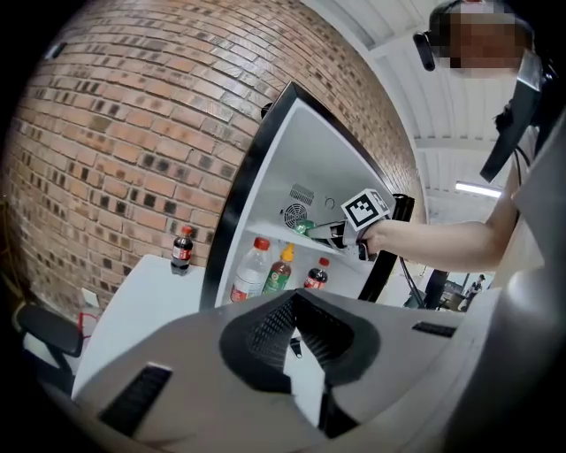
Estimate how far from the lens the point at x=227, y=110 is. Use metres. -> 0.351 metres
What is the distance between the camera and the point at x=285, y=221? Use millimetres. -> 407 millimetres
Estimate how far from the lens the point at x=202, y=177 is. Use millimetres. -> 378 millimetres
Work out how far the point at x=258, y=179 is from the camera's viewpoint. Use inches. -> 6.0 inches
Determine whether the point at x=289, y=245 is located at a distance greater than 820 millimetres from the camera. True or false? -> False
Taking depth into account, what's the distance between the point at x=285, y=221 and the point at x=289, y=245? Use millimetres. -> 92 millimetres
